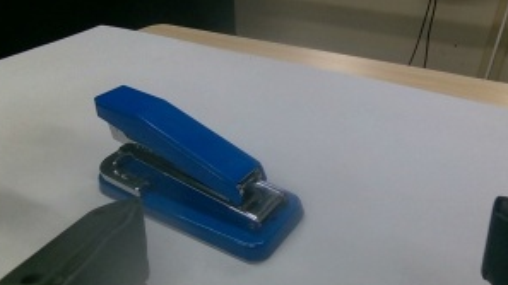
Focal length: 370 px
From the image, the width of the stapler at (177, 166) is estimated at 0.057 metres.
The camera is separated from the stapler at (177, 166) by 0.215 metres.
